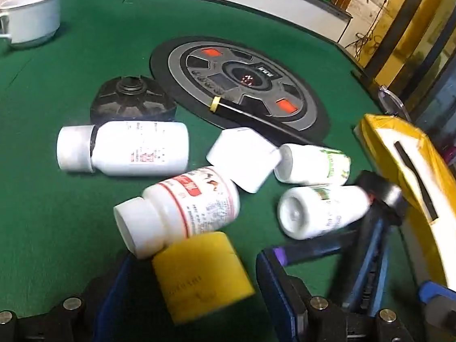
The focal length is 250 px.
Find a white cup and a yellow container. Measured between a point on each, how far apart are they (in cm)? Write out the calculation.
White cup: pixel (30, 18), depth ≈ 19.2 cm
Yellow container: pixel (201, 276), depth ≈ 9.6 cm
Gap in the image plane ≈ 30.4 cm
Depth gap = 19.2 - 9.6 = 9.6 cm
Straight-line distance = √(gap in the image plane² + depth gap²) = √(30.4² + 9.6²) = 31.9 cm
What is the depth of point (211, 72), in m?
0.261
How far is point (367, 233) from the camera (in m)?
0.149
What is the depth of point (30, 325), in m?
0.063
